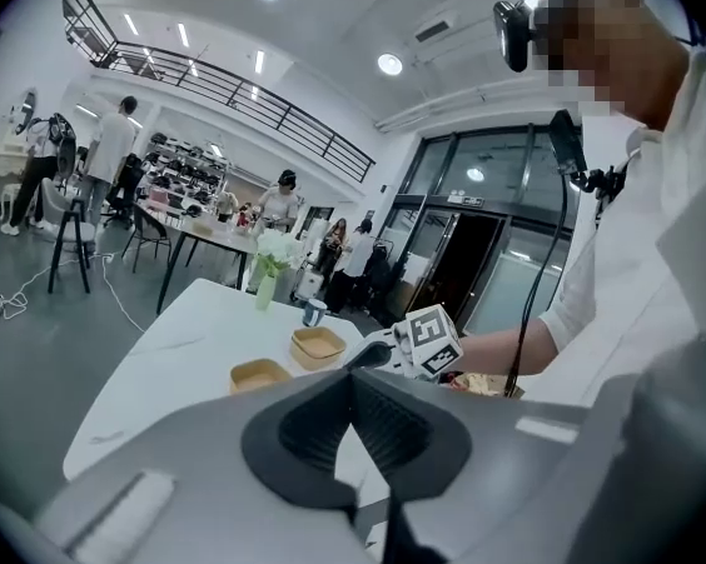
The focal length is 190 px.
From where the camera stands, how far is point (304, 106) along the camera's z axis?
3.171 meters

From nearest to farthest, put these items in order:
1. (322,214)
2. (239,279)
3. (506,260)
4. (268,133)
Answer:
(239,279), (506,260), (268,133), (322,214)

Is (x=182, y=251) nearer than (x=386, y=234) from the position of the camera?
Yes

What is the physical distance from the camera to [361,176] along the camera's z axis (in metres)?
4.421

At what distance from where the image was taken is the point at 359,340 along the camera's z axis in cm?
76.3

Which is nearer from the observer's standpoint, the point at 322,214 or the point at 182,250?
the point at 182,250

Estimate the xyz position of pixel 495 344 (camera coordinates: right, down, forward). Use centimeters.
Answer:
(24.2, 10.8, 27.2)

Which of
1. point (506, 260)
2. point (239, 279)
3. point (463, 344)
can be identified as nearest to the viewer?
point (463, 344)

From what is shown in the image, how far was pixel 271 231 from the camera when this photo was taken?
1.758 ft

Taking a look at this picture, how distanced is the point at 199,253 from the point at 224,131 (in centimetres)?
244.2

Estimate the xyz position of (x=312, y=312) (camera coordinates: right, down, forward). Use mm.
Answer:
(-143, 106, 651)

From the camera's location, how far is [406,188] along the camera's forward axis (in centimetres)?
389.8

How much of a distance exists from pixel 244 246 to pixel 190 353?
1388 millimetres

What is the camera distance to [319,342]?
1.938ft

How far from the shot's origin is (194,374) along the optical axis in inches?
10.75

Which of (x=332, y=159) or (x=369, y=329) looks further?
(x=332, y=159)

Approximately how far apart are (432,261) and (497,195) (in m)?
1.508

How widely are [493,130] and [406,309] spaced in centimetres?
378.9

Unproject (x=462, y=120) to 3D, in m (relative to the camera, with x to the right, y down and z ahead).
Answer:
(2.118, -3.094, 2.641)

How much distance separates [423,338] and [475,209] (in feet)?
10.426

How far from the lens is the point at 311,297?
2734 millimetres

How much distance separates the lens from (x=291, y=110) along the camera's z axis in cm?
312.5

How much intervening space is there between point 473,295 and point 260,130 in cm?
473.0
